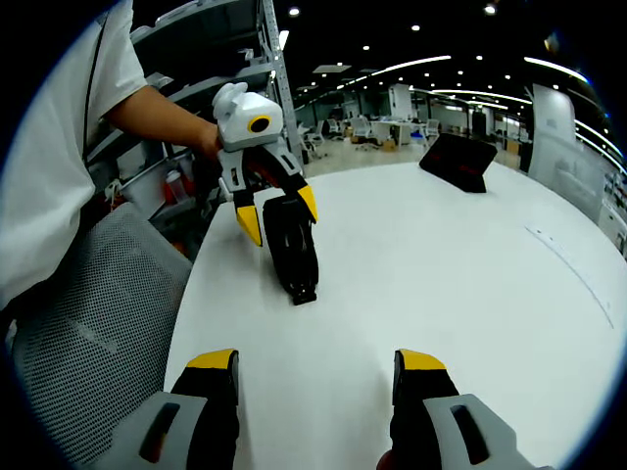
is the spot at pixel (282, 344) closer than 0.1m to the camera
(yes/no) no
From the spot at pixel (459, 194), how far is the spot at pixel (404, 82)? 6.235m
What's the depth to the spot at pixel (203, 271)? 0.277m
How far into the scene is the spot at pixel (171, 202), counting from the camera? 0.986m
